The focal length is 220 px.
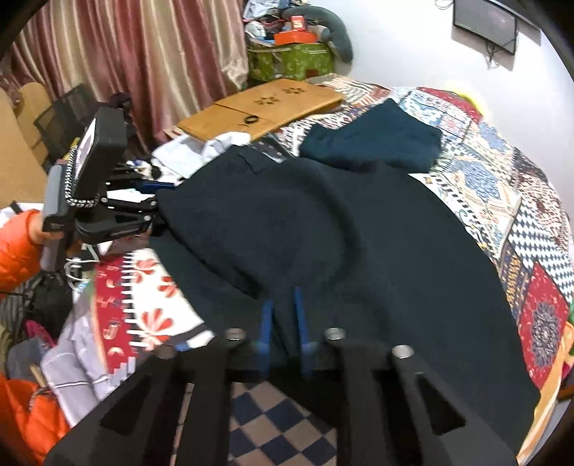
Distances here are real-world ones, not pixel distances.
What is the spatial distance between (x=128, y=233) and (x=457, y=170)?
1.434ft

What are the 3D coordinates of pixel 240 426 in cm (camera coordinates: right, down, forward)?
(-2.0, 9.3, 7.9)

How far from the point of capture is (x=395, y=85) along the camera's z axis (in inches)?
42.19

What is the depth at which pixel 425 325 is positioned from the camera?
0.11 meters

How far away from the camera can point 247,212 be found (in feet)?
0.61

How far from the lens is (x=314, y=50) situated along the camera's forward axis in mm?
1056

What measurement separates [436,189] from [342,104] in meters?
0.58

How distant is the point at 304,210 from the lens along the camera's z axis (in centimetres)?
17.7

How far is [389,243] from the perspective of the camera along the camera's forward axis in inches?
6.02

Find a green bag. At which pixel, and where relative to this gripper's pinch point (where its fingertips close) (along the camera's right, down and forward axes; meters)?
(291, 63), offset (0.063, -1.136, 0.950)

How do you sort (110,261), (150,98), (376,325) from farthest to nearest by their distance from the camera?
(150,98) > (110,261) > (376,325)

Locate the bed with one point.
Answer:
[502, 201]

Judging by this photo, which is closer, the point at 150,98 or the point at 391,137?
the point at 391,137

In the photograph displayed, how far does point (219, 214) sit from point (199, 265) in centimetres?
4.8

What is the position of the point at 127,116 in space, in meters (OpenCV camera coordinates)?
(-0.864, -0.683, 0.888)

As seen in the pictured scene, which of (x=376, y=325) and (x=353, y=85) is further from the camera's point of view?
(x=353, y=85)

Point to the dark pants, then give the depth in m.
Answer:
(323, 229), 0.164 m

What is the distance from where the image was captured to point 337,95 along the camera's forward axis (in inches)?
24.85

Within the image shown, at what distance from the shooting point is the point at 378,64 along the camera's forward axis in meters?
1.03

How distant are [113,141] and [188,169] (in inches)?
19.61
